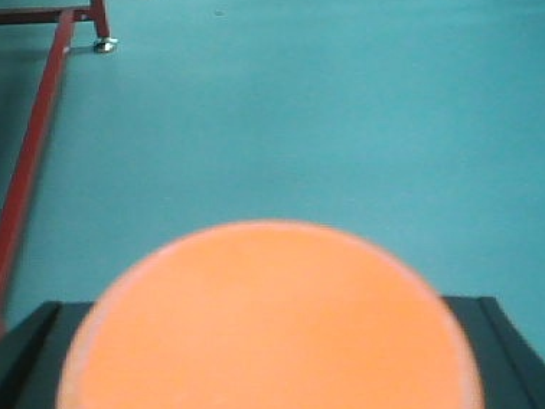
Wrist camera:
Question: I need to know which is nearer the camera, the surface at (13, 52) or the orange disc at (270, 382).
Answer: the orange disc at (270, 382)

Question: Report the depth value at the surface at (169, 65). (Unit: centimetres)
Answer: 220.4 cm

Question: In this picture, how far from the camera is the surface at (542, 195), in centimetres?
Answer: 172.0 cm

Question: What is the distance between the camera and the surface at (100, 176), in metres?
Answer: 1.752 m

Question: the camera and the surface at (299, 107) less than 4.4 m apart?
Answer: yes

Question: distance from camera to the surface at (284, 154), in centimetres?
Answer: 185.0 cm

